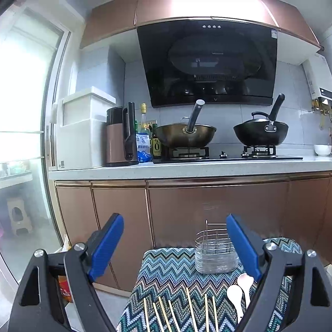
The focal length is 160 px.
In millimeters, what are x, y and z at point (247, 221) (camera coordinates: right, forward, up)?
(319, 528, -215)

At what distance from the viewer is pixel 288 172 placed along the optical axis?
47.2 centimetres

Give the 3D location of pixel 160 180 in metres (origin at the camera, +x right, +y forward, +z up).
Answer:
(-0.022, 0.567, -0.053)

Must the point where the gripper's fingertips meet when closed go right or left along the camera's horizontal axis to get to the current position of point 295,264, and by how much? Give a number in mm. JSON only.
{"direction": "right", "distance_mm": 59}

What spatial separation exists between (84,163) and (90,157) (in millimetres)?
42

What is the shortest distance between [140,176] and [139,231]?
23.7cm

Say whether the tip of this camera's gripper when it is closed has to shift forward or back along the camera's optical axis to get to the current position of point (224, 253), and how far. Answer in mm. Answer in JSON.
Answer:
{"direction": "forward", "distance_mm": 263}

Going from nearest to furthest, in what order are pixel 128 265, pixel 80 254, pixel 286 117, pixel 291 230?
pixel 80 254 → pixel 291 230 → pixel 128 265 → pixel 286 117

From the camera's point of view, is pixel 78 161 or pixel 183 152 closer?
pixel 78 161

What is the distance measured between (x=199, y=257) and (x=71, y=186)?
2.062 ft

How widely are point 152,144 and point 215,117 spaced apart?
49.0 centimetres

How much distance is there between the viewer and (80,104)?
0.617m

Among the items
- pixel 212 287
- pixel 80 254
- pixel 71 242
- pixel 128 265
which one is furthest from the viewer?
pixel 71 242

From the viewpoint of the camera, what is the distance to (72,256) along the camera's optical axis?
0.205 feet

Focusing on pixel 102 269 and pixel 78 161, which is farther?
pixel 78 161

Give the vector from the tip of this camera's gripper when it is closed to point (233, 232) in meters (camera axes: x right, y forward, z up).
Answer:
(0.040, -0.032, -0.007)

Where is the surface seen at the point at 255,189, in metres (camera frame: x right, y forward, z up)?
(0.333, 0.509, -0.088)

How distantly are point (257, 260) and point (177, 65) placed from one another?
3.014 ft

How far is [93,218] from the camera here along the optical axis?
2.119 ft

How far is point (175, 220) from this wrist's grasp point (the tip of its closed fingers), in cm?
48.0

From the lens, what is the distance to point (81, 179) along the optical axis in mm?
629

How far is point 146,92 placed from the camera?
1.120 metres

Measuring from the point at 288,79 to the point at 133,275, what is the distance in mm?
1806

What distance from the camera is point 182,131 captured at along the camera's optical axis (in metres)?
0.699

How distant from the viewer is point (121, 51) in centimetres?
92.5

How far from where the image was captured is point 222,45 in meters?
0.652
